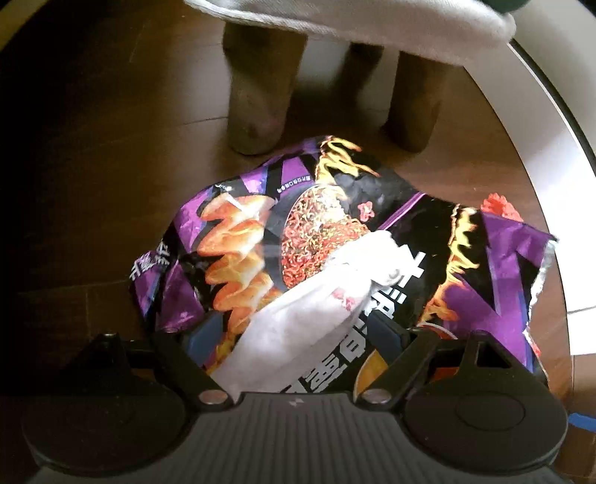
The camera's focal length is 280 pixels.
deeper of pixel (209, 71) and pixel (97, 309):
Pixel (209, 71).
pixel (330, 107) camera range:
10.0 in.
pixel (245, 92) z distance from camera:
7.3 in.
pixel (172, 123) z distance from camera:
9.1 in.
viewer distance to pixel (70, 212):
7.5 in.
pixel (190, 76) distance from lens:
10.0 in.
